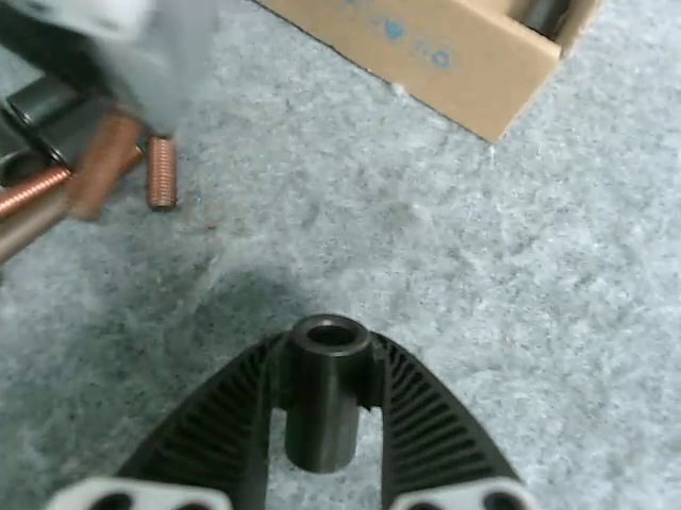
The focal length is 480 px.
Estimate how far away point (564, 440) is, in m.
0.163
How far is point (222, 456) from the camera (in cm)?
8.2
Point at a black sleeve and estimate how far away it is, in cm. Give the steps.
Position in the image: (324, 413)
Edges: (320, 473), (338, 316)
Size in pixels = √((338 − 320)² + (473 − 316)²) = 158 px
Real size ≈ 3.9 cm
Distance = focal length × real size / size in pixels = 480 × 3.9 / 158 = 11.8 cm
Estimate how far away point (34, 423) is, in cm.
13.9
